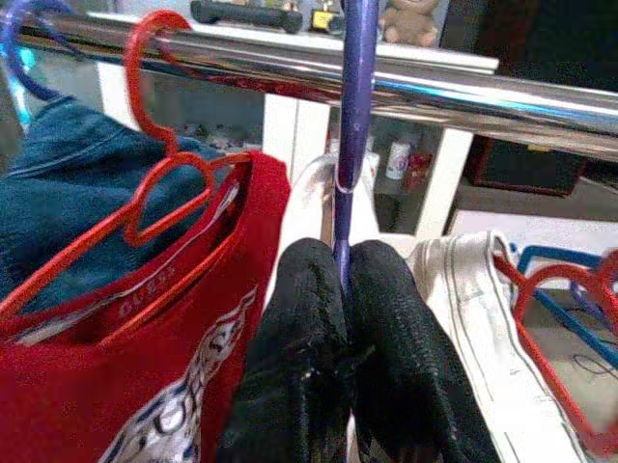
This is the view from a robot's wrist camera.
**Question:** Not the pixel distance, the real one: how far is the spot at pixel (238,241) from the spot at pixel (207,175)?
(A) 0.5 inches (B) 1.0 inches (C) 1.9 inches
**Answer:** (C) 1.9 inches

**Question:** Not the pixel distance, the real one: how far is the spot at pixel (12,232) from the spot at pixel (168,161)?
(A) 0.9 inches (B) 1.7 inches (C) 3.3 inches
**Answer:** (C) 3.3 inches

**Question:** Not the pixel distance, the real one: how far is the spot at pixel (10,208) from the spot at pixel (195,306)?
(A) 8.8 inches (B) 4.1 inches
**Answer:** (B) 4.1 inches

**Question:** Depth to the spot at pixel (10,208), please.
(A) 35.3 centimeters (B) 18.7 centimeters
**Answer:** (B) 18.7 centimeters

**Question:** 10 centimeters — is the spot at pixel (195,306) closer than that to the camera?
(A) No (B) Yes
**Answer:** (A) No

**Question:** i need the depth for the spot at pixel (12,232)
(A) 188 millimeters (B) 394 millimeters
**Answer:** (A) 188 millimeters

